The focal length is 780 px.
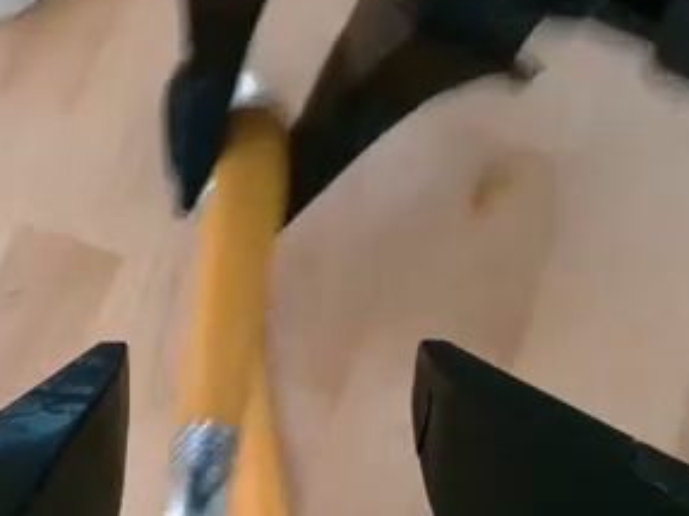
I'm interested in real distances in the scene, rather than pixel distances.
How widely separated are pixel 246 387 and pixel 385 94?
0.072 metres

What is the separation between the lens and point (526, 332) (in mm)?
255

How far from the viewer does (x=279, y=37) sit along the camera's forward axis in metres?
0.301

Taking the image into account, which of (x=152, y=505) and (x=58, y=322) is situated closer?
(x=152, y=505)

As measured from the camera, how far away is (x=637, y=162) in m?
0.269

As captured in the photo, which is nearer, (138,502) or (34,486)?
(34,486)

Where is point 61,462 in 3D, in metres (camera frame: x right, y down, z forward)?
(-0.026, 0.019, 0.068)

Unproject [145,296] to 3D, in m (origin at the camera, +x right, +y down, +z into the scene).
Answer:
(-0.072, 0.014, 0.272)

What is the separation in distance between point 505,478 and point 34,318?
230 millimetres

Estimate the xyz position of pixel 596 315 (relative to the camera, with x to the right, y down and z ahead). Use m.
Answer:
(0.074, 0.017, 0.254)

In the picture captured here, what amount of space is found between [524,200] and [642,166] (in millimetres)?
37

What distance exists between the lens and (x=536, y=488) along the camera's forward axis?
7.8 cm

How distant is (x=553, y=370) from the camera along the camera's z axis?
25.0cm

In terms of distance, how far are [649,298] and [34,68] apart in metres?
0.245

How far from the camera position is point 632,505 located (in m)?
0.068

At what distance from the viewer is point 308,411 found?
0.253 metres

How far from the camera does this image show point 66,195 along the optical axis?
28.9 centimetres

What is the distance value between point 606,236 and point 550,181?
0.080 feet

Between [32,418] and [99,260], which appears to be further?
[99,260]

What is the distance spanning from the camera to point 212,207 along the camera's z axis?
179 mm

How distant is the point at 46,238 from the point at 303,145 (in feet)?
0.471

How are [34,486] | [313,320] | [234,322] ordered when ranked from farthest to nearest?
[313,320], [234,322], [34,486]

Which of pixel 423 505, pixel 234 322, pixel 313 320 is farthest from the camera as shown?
pixel 313 320
